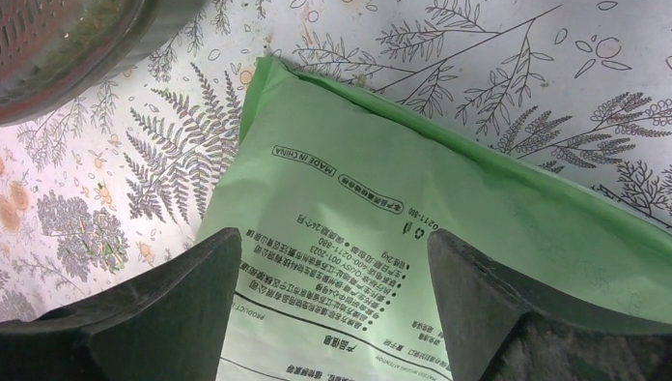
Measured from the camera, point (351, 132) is 18 centimetres away.
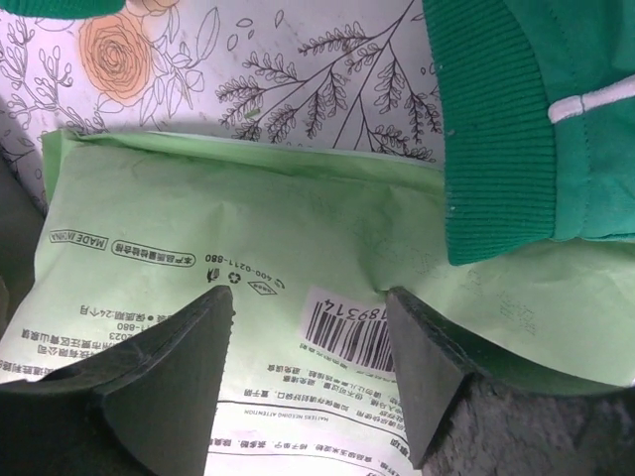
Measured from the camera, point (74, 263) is 16 centimetres away.
